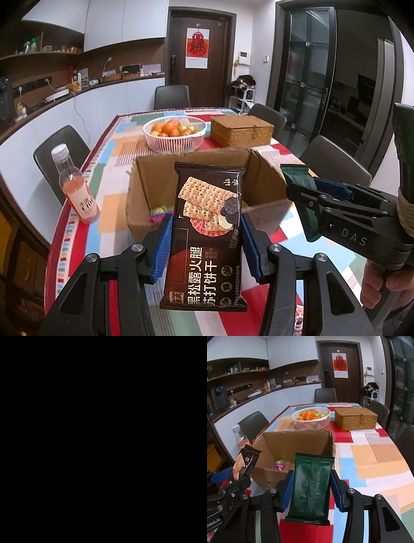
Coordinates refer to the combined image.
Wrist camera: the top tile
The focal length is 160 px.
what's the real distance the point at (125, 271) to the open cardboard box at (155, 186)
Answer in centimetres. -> 26.7 cm
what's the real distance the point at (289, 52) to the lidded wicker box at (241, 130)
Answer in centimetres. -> 169.3 cm
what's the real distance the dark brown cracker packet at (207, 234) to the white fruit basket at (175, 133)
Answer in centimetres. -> 50.2 cm
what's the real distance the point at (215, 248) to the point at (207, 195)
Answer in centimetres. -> 4.1 cm
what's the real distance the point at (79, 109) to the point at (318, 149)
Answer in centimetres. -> 188.9 cm
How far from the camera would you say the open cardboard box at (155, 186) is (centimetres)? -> 31.4 cm
